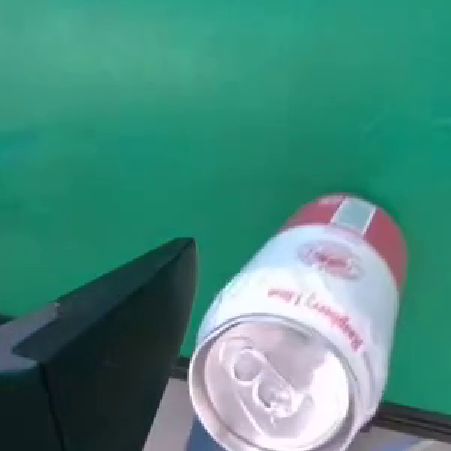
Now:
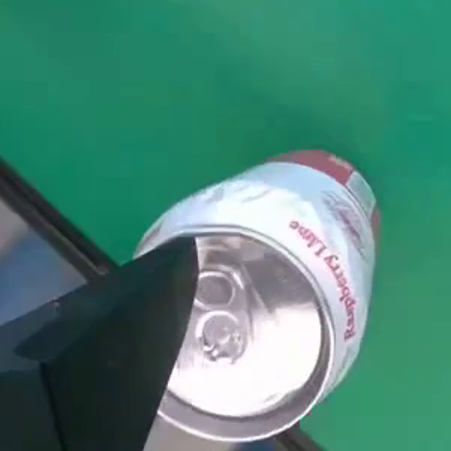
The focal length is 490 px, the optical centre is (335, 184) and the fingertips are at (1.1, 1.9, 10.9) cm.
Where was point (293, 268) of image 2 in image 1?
[285, 324]
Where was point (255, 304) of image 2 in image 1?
[278, 363]
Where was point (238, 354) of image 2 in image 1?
[289, 404]
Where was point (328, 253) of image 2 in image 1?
[305, 299]
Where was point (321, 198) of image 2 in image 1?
[296, 255]
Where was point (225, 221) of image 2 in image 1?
[226, 317]
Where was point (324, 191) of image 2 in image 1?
[302, 244]
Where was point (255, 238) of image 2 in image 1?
[249, 320]
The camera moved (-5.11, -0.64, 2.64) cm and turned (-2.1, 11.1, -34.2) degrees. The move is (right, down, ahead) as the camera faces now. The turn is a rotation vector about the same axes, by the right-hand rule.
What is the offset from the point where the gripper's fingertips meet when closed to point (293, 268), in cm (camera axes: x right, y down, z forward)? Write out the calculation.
Same point in image 1: (285, 324)
Lens distortion: small
Corrected for the turn = (285, 324) rotated by (2.1, -11.1, 34.2) degrees = (123, 230)
Disparity in x = 123 − 293 = -170 px
Pixels from centre = 123 − 335 = -212 px
Depth = (focal length × move right − pixels from centre × move ahead) / disparity = (490 × (-5.11) − (-212) × 2.64) / (-170) = (-2503.9 − (-559.68)) / (-170) = -1944.22 / (-170) = 11.4 cm
Right of the camera = (x − centre x) × depth / focal length = (293 − 335) × 11.4 / 490 = -1.0 cm
Down from the camera = (y − centre y) × depth / focal length = (268 − 184) × 11.4 / 490 = 2.0 cm
From the fingertips = (right, down, depth) − fingertips = (-1.0, 2.0, 11.4) − (1.1, 1.9, 10.9) = (-2.1, 0.1, 0.5) cm
Is that point where the fingertips would close? maybe
